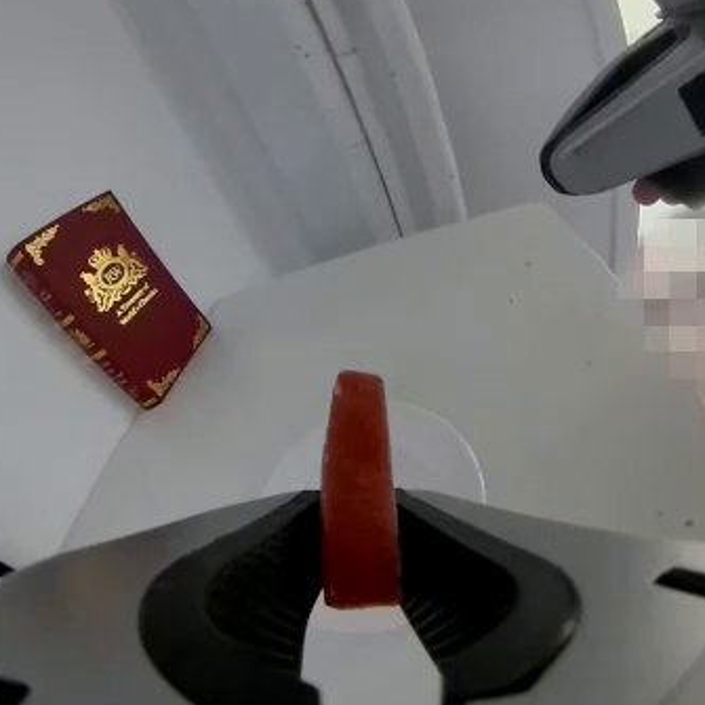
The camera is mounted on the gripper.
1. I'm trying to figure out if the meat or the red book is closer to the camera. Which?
the meat
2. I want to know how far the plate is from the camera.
190 mm
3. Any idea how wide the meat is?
20 mm
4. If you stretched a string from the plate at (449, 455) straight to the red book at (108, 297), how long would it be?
439 mm
